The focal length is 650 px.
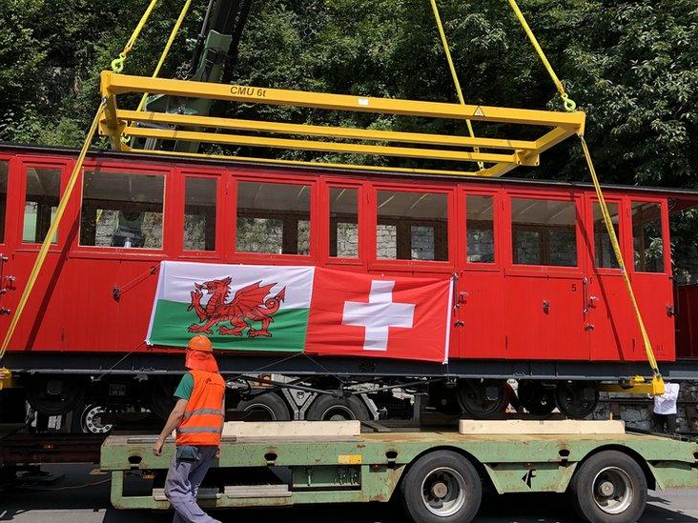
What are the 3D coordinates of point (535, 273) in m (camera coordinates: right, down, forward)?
(2.21, 0.15, 7.88)

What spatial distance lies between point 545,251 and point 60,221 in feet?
18.3

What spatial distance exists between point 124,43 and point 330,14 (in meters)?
8.43

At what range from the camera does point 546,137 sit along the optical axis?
27.5 feet

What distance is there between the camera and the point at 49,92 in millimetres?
22141

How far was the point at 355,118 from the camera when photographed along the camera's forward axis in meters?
21.2

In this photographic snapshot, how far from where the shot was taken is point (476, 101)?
20.9 meters

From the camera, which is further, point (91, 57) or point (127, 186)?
point (91, 57)

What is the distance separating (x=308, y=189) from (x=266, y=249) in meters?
0.85

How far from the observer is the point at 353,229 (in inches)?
300

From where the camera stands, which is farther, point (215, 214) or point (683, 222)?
point (683, 222)

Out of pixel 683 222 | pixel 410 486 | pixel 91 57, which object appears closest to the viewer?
pixel 410 486

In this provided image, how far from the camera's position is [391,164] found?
20277 mm

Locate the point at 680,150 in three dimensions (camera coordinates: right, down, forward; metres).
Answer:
(7.36, -2.48, 14.87)

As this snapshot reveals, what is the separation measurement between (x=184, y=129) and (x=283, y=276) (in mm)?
4636

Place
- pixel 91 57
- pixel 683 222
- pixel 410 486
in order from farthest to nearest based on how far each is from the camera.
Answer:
1. pixel 91 57
2. pixel 683 222
3. pixel 410 486

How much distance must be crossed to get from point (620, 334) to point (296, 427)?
4.04m

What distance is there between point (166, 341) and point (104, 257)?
1.12 meters

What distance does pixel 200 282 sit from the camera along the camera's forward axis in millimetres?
6993

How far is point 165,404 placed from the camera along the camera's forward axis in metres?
7.44

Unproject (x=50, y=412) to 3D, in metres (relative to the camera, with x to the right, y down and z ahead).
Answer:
(-3.32, 1.68, 7.13)

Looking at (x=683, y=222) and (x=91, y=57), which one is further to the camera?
(x=91, y=57)

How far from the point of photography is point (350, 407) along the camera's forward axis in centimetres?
925
